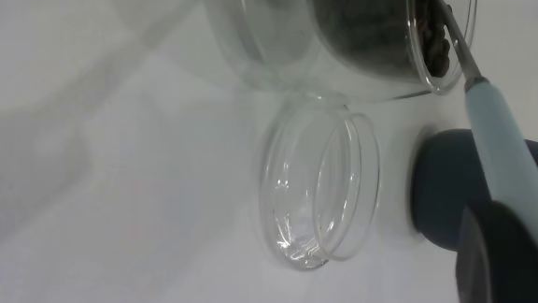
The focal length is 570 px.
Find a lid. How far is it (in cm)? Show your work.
Location: (320, 181)
Endpoints: (312, 268), (328, 106)
Apparent span = sqrt((328 - 312)^2 + (268 - 106)^2) = 163 px
Actual span ≈ 8.9 cm
Depth = focal length * actual span / apparent span = 570 * 8.9 / 163 = 31.1 cm
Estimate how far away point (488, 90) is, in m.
0.139
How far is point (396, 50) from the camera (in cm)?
20.4
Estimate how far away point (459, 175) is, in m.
0.408
